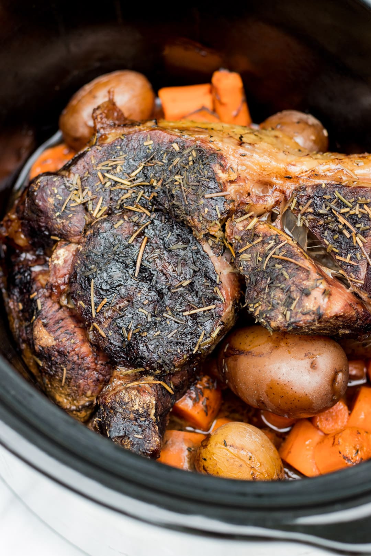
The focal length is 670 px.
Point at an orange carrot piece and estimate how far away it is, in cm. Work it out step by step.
Location: (302, 447)
Opposite edges: (301, 472), (302, 419)
Size in the image = sqrt((302 - 301)^2 + (472 - 419)^2) = 53 px
Actual size: about 2.7 cm
Depth = focal length * actual size / size in the image = 670 * 2.7 / 53 = 34.1 cm
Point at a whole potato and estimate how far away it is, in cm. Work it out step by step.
Location: (283, 370)
Opposite edges: (217, 358), (346, 383)
Size in the image = sqrt((346 - 217)^2 + (383 - 358)^2) = 131 px
Actual size: about 6.2 cm
Depth = focal length * actual size / size in the image = 670 * 6.2 / 131 = 31.7 cm
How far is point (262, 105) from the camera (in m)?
0.430
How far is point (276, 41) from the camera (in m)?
0.384
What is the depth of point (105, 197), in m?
0.326
